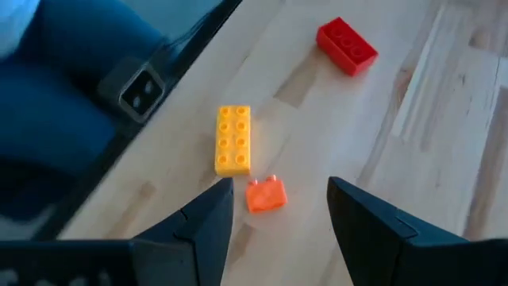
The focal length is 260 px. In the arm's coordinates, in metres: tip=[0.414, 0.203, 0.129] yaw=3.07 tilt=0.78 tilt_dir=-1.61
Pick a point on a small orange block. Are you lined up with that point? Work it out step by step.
Small orange block: at (267, 198)
Spot straight below the gripper: (274, 225)
Gap right in the picture ≈ -0.006 m
Gap up in the picture ≈ 0.018 m
Picture right, in the arm's axes = (cos(yaw), sin(yaw)) = (cos(3.07), sin(3.07)) = (-0.997, 0.072)
Picture up, in the arm's axes = (-sin(yaw), cos(yaw)) = (-0.072, -0.997)
Move = gap right · picture right + gap up · picture up = -0.006 · (-0.997, 0.072) + 0.018 · (-0.072, -0.997) = (0.005, -0.018) m
Goal = tip + move = (0.414, 0.203) + (0.005, -0.018) = (0.419, 0.185) m
Length of the move = √(0.005² + (-0.018)²) = 0.019 m
Lined up (within 0.02 m)? 0.019 < 0.02, so yes
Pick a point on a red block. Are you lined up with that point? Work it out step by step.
Red block: at (350, 52)
Spot straight below the gripper: (274, 225)
Gap right in the picture ≈ 0.083 m
Gap up in the picture ≈ 0.174 m
Picture right, in the arm's axes = (cos(yaw), sin(yaw)) = (cos(3.07), sin(3.07)) = (-0.997, 0.072)
Picture up, in the arm's axes = (-sin(yaw), cos(yaw)) = (-0.072, -0.997)
Move = gap right · picture right + gap up · picture up = 0.083 · (-0.997, 0.072) + 0.174 · (-0.072, -0.997) = (-0.095, -0.168) m
Goal = tip + move = (0.414, 0.203) + (-0.095, -0.168) = (0.319, 0.035) m
Length of the move = √((-0.095)² + (-0.168)²) = 0.193 m
Lined up (within 0.02 m)? 0.193 ≥ 0.02, so no
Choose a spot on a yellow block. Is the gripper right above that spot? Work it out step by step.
Yellow block: at (233, 116)
Spot straight below the gripper: (274, 225)
Gap right in the picture ≈ -0.038 m
Gap up in the picture ≈ 0.098 m
Picture right, in the arm's axes = (cos(yaw), sin(yaw)) = (cos(3.07), sin(3.07)) = (-0.997, 0.072)
Picture up, in the arm's axes = (-sin(yaw), cos(yaw)) = (-0.072, -0.997)
Move = gap right · picture right + gap up · picture up = -0.038 · (-0.997, 0.072) + 0.098 · (-0.072, -0.997) = (0.031, -0.100) m
Goal = tip + move = (0.414, 0.203) + (0.031, -0.100) = (0.445, 0.103) m
Length of the move = √(0.031² + (-0.100)²) = 0.105 m
Lined up (within 0.02 m)? 0.105 ≥ 0.02, so no
